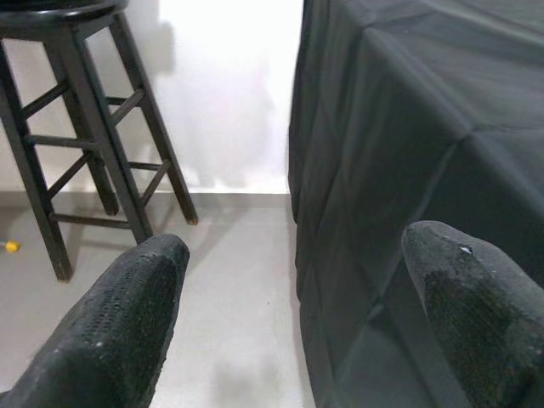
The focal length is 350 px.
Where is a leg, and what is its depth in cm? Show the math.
Pixel: (15, 127)
Edges: (18, 167), (38, 161)
Apparent span = √((38 − 18)² + (167 − 161)²) = 21 px
Physical span ≈ 4.4 cm
Distance = focal length × physical span ÷ apparent span = 350 × 4.4 ÷ 21 = 73.3 cm
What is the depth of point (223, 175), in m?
1.046
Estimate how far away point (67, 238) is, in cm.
97.4
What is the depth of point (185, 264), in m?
0.097
